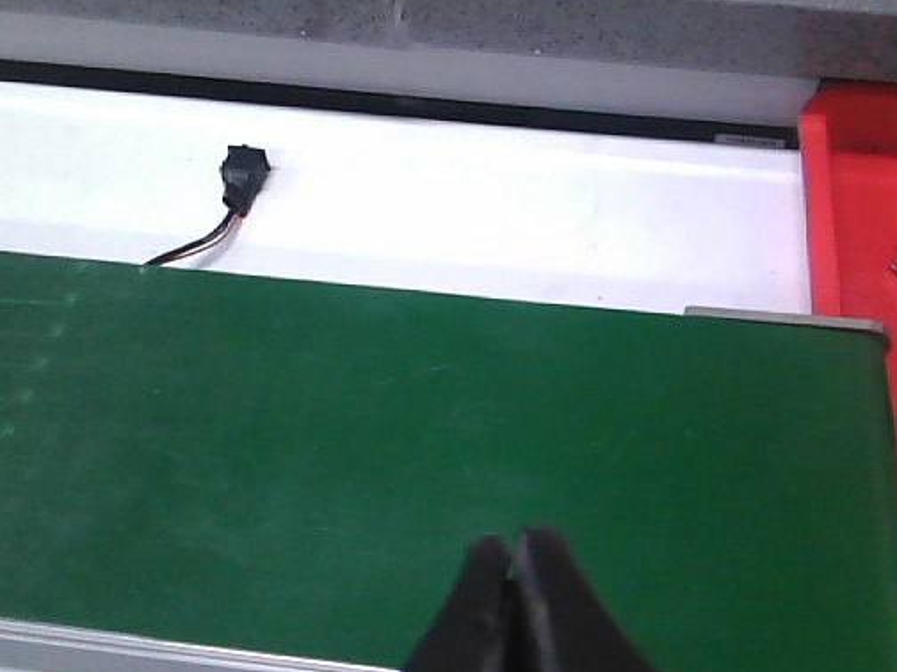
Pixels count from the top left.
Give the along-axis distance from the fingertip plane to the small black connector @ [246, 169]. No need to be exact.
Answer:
15 inches
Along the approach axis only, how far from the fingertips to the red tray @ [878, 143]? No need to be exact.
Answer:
15 inches
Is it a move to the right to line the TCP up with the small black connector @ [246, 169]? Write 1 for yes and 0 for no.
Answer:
0
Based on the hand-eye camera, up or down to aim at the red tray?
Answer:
Up
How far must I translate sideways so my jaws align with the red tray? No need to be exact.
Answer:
8 inches right
